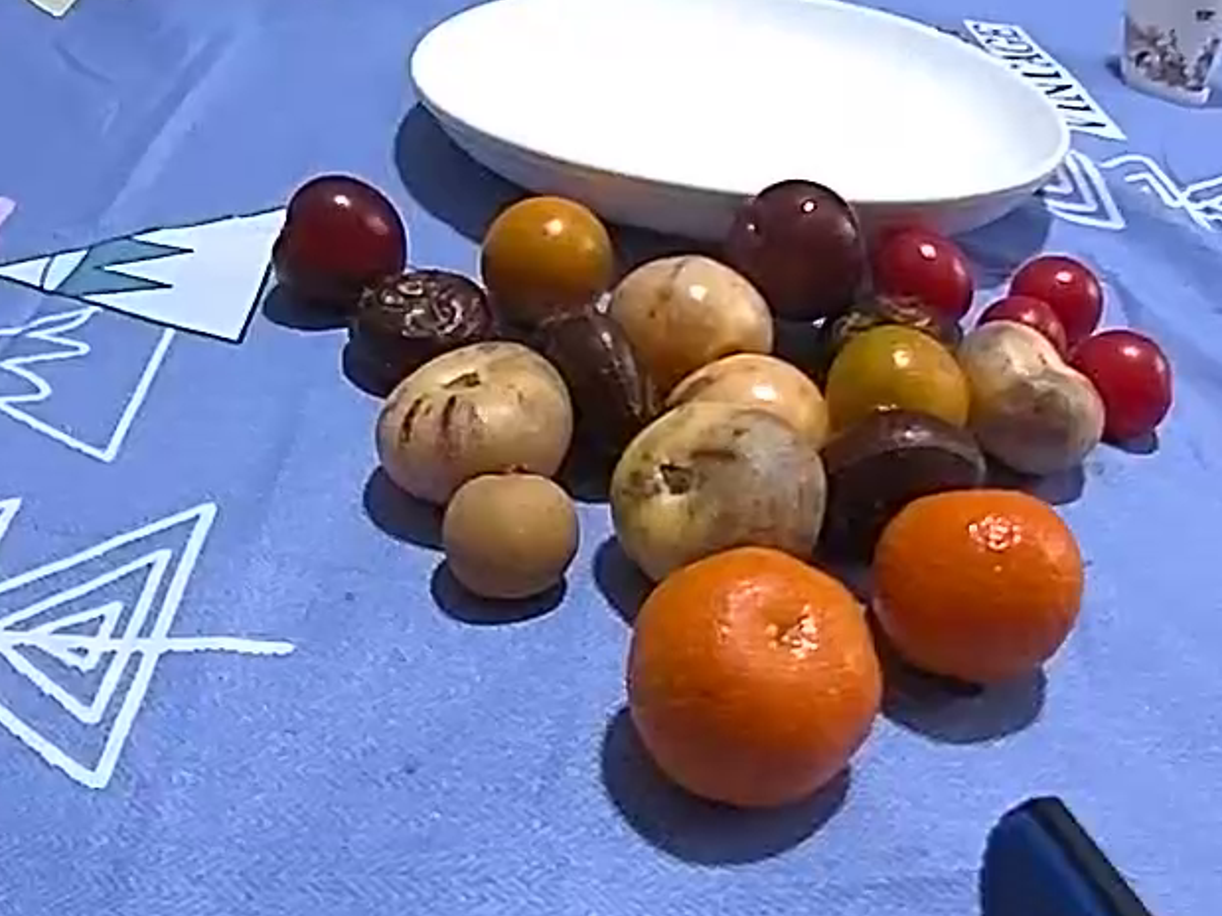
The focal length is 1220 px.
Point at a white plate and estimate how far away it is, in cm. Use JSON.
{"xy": [654, 105], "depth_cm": 48.9}
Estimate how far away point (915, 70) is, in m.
0.502
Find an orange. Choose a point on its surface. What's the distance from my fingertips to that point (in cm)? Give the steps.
Where the fingertips would meet: pixel (472, 792), depth ≈ 13.1 cm
Orange: pixel (753, 668), depth ≈ 20.3 cm
Ahead = object depth - fingertip depth = 20.3 - 13.1 = 7.2 cm
Right of the fingertips ≈ 4.8 cm
Down from the fingertips ≈ -0.2 cm
Straight-line distance = √(ahead² + right² + down²) = √(7.2² + 4.8² + (-0.2)²) = 8.7 cm
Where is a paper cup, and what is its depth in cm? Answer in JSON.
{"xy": [1181, 8], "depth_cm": 51.7}
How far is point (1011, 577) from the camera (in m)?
0.223
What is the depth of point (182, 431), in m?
0.320
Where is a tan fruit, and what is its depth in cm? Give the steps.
Location: (709, 480)
Opposite edges: (610, 501), (821, 468)
Size in the image = √((821 - 610)² + (501 - 468)²) = 214 px
Real size ≈ 4.6 cm
Distance = focal length · real size / size in the image = 1220 · 4.6 / 214 = 26.2 cm
